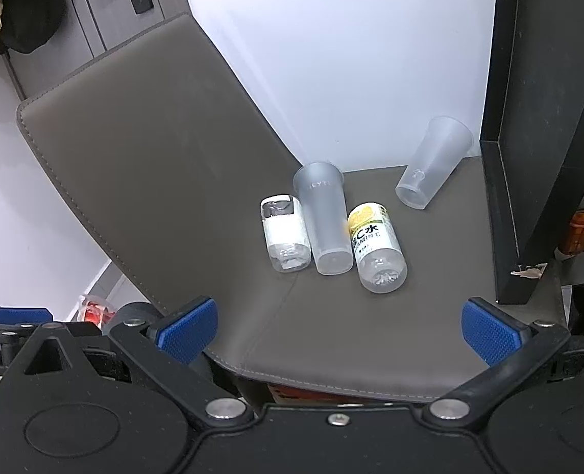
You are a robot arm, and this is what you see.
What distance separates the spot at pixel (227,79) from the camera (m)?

0.575 m.

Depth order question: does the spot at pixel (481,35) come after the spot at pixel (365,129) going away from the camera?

No.

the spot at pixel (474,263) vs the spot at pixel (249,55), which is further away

The spot at pixel (249,55).

